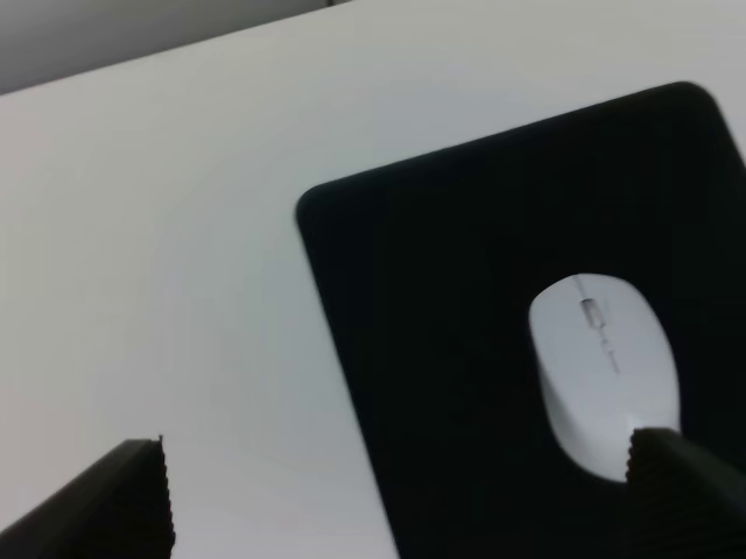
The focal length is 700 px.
Is the mouse found on the right side of the jaws from the camera's view? Write 1 for yes and 0 for no. Answer: 1
0.099 m forward along the gripper axis — would that still leave it short of the mouse? Write 1 for yes and 0 for no. Answer: 1
